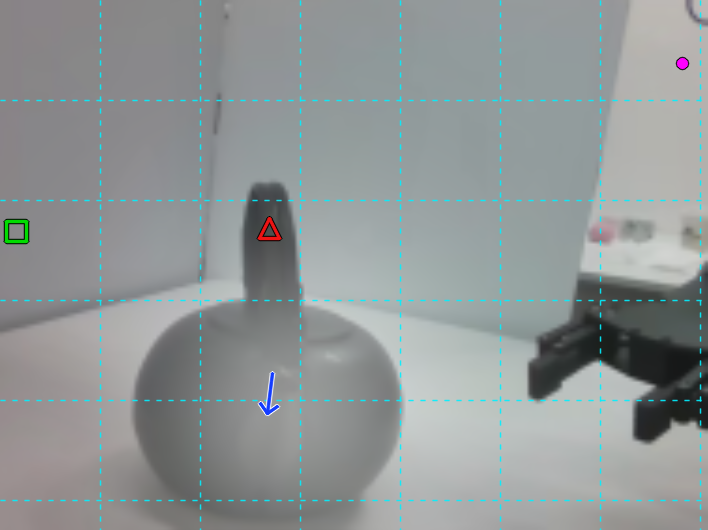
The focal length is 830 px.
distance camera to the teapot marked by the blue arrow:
35 centimetres
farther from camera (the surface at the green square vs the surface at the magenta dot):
the surface at the magenta dot
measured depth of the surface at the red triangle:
37 centimetres
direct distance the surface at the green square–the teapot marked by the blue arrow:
38 centimetres
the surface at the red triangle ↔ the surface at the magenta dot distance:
159 centimetres
